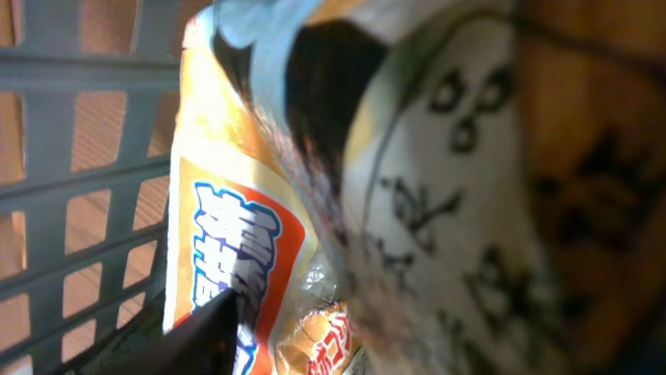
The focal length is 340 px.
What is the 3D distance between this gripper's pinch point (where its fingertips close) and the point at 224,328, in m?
0.03

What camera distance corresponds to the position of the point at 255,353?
3.62 inches

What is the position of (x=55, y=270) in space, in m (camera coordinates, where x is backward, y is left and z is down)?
(-0.113, 0.095, 0.028)

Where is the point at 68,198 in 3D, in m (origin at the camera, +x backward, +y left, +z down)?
(-0.099, 0.080, 0.003)

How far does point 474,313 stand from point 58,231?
0.394ft

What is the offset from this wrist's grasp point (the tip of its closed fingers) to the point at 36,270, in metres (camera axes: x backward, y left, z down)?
(-0.012, 0.095, -0.007)

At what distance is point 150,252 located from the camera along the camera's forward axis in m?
0.15

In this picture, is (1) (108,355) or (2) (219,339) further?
(1) (108,355)

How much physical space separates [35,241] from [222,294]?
63mm

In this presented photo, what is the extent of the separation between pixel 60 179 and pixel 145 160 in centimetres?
2.5

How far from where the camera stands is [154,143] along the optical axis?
11.2cm

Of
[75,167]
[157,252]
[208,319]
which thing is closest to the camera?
[208,319]

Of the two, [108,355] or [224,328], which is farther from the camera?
[108,355]

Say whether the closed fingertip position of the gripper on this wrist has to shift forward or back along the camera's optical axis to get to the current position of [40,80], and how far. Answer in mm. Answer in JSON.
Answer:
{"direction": "back", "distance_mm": 20}

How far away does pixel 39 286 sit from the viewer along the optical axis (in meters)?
0.11

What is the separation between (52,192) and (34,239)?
18 millimetres

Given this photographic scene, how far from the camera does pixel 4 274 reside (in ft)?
0.33

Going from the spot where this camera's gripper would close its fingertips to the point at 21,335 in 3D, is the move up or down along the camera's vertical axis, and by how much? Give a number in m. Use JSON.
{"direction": "down", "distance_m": 0.019}

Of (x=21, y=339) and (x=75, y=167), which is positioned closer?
(x=75, y=167)

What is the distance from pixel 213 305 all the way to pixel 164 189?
68 mm

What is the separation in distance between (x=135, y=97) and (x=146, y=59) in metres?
0.01

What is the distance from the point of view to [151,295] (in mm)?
172

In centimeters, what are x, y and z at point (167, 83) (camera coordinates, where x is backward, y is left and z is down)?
(-10.2, 5.1, -3.2)

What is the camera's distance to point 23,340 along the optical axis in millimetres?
120

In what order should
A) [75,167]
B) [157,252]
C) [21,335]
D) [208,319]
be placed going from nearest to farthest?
[208,319] → [75,167] → [21,335] → [157,252]

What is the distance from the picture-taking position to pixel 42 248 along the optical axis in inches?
4.07

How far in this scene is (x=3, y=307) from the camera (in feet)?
0.35
